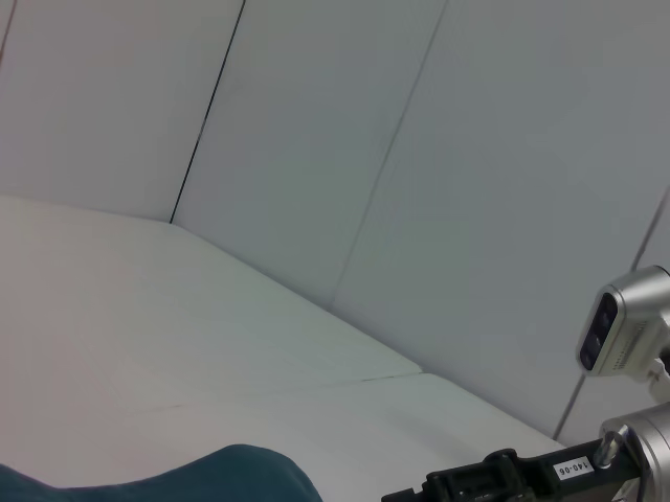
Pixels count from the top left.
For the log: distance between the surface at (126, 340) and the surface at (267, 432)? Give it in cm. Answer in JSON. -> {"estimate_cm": 17.3}
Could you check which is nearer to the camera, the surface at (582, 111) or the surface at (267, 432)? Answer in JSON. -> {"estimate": "surface at (267, 432)"}
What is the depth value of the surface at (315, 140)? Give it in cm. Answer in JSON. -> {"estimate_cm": 107.1}
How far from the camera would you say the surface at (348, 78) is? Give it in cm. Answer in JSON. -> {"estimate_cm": 104.6}
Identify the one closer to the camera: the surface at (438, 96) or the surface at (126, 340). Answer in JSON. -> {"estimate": "surface at (126, 340)"}
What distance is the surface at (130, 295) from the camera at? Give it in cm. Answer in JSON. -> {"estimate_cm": 73.4}
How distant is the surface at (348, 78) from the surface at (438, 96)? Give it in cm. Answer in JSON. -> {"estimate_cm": 16.7}
